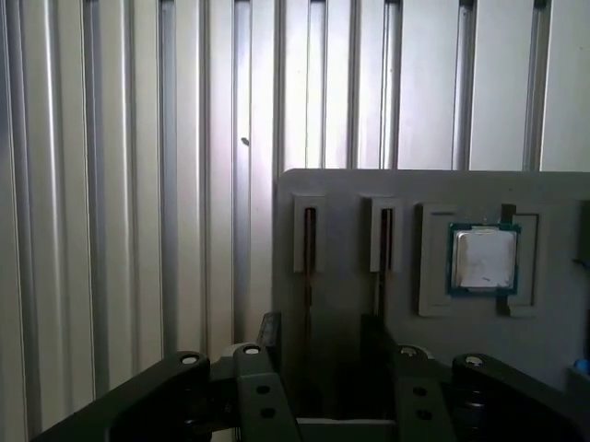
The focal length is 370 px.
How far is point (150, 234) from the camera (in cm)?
20.1
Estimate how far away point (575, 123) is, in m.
0.195
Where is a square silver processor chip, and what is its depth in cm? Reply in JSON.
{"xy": [484, 250], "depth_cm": 18.2}
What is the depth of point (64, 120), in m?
0.195
